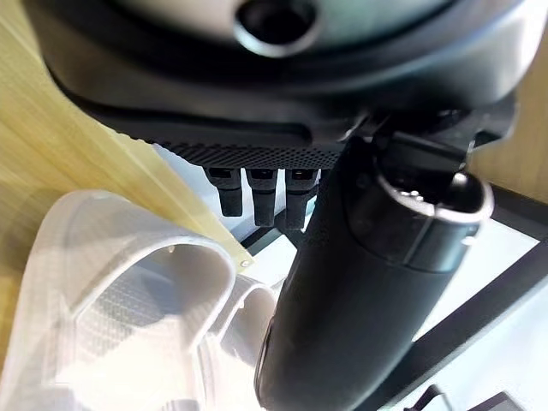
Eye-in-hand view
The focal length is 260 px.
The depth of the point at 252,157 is 8.6 cm.
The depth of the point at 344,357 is 6.9 cm.
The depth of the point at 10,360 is 9.5 cm.
